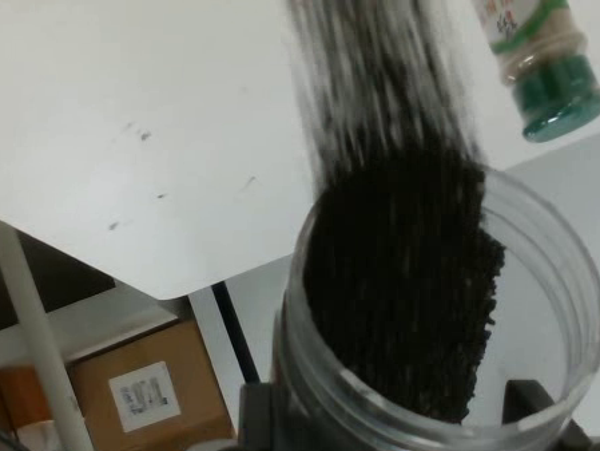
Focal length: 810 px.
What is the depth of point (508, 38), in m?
0.346
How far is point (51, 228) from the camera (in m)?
0.534
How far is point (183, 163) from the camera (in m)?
0.510
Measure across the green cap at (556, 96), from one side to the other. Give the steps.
Physical span ≈ 3.3 cm
Edge pixels: (541, 65), (573, 130)
Span in the image = √((573 − 541)² + (130 − 65)²) = 72 px
